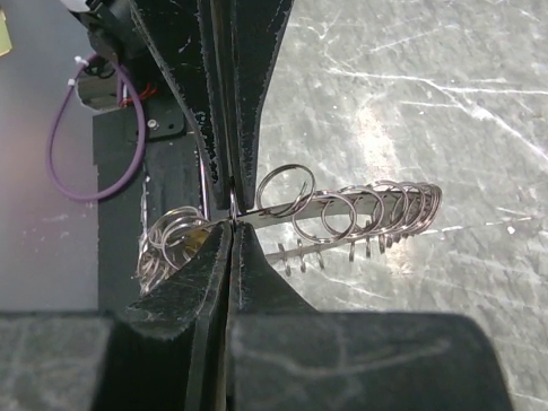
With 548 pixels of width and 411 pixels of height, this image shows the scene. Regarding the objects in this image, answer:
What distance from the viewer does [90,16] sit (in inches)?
15.31

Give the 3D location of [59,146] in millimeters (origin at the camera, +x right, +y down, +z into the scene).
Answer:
(-259, -71, 517)

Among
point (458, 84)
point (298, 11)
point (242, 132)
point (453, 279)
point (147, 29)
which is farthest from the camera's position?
point (298, 11)

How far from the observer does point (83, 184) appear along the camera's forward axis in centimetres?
49.7

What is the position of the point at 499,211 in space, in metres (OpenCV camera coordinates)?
(0.213, 0.005, 0.430)

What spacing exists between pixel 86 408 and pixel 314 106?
0.477 metres

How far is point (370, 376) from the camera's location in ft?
0.105

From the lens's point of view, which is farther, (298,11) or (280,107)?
(298,11)

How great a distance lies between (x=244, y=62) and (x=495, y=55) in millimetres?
456

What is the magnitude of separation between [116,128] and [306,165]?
22.8cm

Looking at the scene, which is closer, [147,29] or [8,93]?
[147,29]

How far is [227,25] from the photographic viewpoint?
0.334ft

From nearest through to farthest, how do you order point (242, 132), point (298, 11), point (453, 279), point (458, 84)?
point (242, 132) → point (453, 279) → point (458, 84) → point (298, 11)

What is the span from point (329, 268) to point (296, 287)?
0.037 m

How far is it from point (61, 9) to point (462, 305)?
60.8 cm

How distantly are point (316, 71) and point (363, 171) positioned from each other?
0.427 feet

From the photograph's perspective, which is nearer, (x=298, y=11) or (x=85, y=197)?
(x=85, y=197)

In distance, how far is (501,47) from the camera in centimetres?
47.5

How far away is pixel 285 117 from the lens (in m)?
0.489

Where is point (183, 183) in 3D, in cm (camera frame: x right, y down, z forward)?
(-9.9, -2.4, 48.2)

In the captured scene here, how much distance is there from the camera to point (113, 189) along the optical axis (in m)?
0.477

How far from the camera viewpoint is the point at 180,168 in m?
0.487

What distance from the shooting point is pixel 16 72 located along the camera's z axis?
55.8 cm
